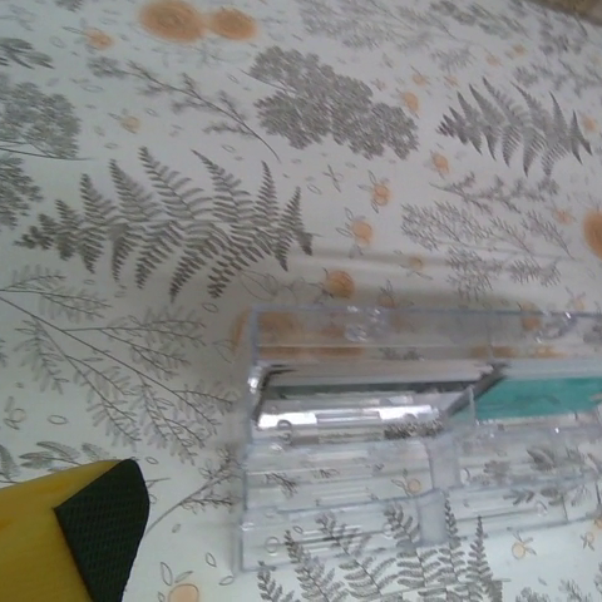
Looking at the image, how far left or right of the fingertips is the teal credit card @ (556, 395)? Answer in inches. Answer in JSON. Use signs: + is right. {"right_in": 3.4}
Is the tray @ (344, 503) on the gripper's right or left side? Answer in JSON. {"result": "left"}
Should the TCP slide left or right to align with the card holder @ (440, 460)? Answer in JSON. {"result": "right"}
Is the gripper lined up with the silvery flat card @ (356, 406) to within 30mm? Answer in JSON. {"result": false}
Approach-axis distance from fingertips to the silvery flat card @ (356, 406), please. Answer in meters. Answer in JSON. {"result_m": 0.098}
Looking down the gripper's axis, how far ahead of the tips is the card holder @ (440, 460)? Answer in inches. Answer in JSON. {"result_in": 5.8}
